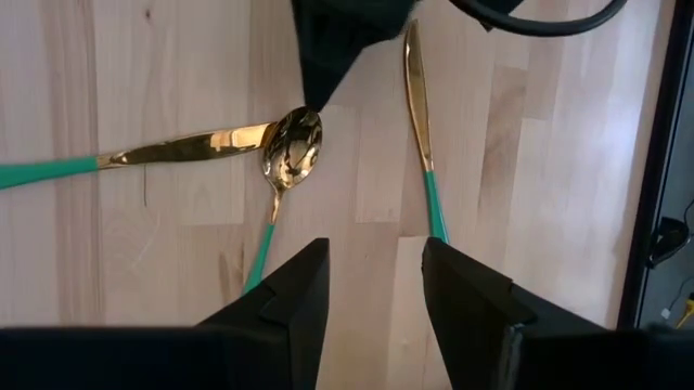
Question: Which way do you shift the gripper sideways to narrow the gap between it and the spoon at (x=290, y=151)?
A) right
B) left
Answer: B

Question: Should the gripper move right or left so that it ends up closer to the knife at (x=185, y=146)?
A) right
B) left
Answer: B

